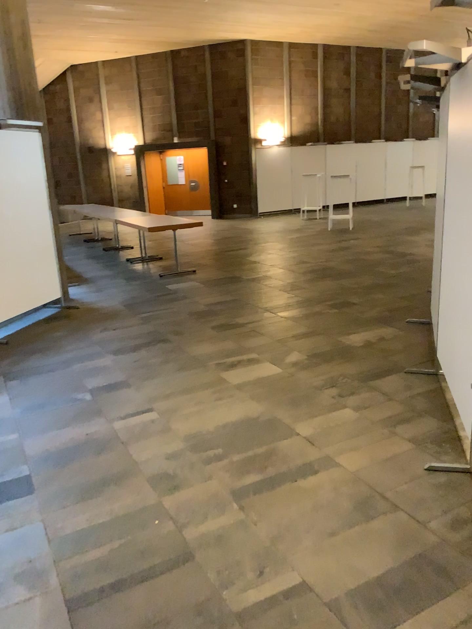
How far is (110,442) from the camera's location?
300 cm

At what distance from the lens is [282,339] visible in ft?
14.9

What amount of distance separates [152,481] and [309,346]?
2.10 m

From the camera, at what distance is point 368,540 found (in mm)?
2125

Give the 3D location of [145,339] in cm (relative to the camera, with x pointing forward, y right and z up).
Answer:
(475, -82, -29)

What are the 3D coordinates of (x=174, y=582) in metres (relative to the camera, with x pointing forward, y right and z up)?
(1.96, -0.23, -1.03)

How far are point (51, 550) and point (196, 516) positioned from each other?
616mm

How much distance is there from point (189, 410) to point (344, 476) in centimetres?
116

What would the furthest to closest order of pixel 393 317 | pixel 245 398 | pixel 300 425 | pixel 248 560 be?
pixel 393 317 → pixel 245 398 → pixel 300 425 → pixel 248 560

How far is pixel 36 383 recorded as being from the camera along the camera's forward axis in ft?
12.7

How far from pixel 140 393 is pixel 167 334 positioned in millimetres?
1266

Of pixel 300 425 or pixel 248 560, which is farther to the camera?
pixel 300 425

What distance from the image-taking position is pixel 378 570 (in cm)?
197

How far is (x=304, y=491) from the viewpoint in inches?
96.7

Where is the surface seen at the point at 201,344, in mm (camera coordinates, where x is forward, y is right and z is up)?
(4551, -291, -318)

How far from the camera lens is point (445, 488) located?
2.40 meters

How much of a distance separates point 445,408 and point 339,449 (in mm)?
819

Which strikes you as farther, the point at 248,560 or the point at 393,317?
the point at 393,317

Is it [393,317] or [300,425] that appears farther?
[393,317]

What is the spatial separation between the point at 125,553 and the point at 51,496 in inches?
23.7

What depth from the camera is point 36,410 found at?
135 inches

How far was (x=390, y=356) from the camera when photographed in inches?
158

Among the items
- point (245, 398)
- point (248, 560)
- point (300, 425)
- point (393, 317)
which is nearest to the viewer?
point (248, 560)
